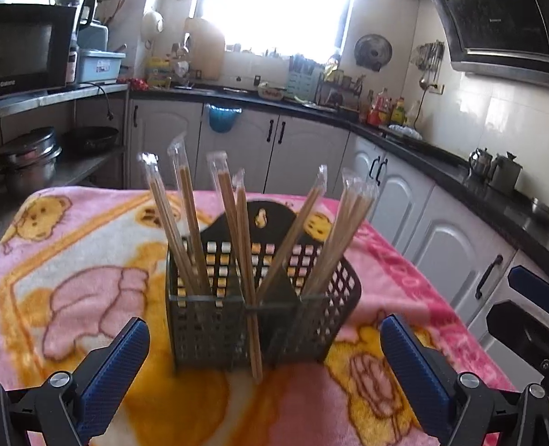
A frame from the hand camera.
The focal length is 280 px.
(1) Let me know whether the surface at [282, 317] is farther from the camera than 10 cm.
a: Yes
b: No
Solution: a: Yes
(2) How far back from the lens is the surface at [197, 333]?
a: 12.3 cm
b: 22.9 cm
c: 42.6 cm
Solution: b: 22.9 cm
(3) 17 cm — is the surface at [387, 413] closer than that to the camera?
a: No
b: Yes
Solution: a: No
(4) please estimate depth for the surface at [352, 323]
a: 126.0 cm
b: 68.1 cm
c: 233.0 cm
d: 36.8 cm
Solution: d: 36.8 cm
